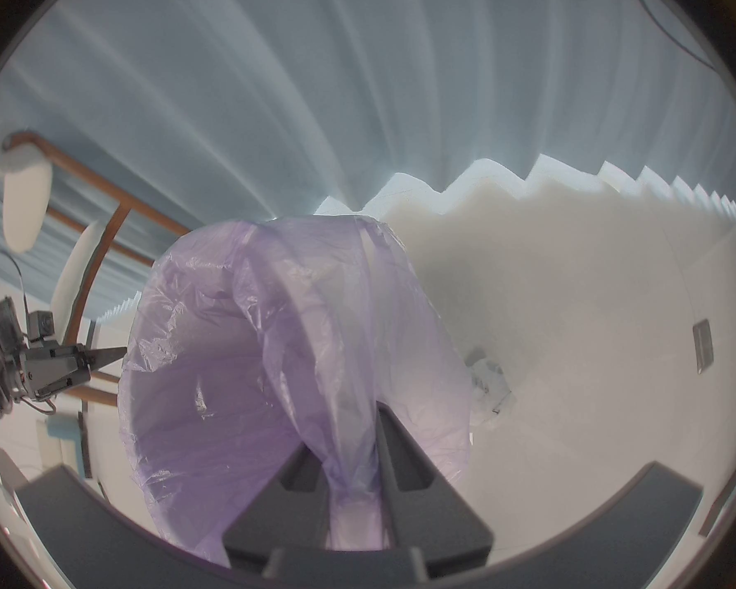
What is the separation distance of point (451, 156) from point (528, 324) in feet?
1.10

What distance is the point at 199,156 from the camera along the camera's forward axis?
345mm

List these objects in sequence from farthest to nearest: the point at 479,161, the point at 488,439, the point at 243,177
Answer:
1. the point at 479,161
2. the point at 243,177
3. the point at 488,439

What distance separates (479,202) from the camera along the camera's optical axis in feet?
1.38

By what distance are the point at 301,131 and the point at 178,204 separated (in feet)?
1.10

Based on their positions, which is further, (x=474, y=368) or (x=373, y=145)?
(x=373, y=145)

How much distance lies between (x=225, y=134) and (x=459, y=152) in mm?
435

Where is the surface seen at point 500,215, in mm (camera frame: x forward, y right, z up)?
(394, 279, 166)

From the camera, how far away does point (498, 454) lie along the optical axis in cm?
26.4

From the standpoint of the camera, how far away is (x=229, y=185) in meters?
0.44

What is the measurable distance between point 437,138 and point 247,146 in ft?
1.16

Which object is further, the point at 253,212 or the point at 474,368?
the point at 253,212

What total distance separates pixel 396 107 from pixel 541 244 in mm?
376

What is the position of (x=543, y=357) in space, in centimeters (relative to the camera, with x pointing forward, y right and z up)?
(29.0, 29.6, -10.3)

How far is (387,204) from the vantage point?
50.2 cm

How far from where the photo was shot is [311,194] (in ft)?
1.61

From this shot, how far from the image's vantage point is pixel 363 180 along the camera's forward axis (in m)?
0.42

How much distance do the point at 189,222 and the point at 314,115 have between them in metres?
0.39

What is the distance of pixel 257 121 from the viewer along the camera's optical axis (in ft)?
1.00

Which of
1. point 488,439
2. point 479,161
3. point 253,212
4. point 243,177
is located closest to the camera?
point 488,439

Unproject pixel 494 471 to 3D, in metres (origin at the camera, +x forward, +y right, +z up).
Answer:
(0.254, 0.213, -0.289)

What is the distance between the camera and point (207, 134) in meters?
0.26
